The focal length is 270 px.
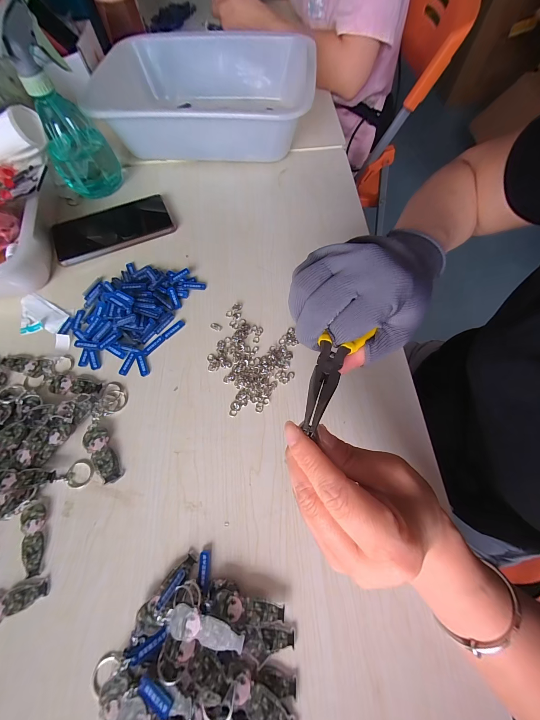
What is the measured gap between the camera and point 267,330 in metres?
0.325

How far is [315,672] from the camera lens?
20.7 cm

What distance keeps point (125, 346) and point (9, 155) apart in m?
0.288

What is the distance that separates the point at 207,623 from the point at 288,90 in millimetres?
821

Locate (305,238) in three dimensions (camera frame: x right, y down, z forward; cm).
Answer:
(5.2, -17.9, 39.1)

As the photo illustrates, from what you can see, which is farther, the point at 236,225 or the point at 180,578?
the point at 236,225

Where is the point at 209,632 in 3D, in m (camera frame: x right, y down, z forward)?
(-0.046, 0.209, 0.205)

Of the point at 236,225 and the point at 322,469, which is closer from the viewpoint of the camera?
the point at 322,469

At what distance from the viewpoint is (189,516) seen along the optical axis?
0.252 m

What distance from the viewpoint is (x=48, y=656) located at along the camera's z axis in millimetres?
217

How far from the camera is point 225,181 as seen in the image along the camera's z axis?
1.407 feet

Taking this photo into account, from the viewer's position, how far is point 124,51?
0.438 metres

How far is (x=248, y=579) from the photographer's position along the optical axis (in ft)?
0.761

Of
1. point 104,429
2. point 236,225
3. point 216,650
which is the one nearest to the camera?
point 216,650

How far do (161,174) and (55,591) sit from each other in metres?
0.552

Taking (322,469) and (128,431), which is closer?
(322,469)

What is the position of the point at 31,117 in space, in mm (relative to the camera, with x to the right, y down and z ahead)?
(-291, -295, 325)

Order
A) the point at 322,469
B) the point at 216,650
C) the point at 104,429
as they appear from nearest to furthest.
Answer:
the point at 322,469 < the point at 216,650 < the point at 104,429

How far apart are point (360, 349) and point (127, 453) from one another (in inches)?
9.87

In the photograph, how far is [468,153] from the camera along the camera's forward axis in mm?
274

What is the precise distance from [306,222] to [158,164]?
277 millimetres

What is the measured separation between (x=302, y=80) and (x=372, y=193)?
0.434 m

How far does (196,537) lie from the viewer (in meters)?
0.245
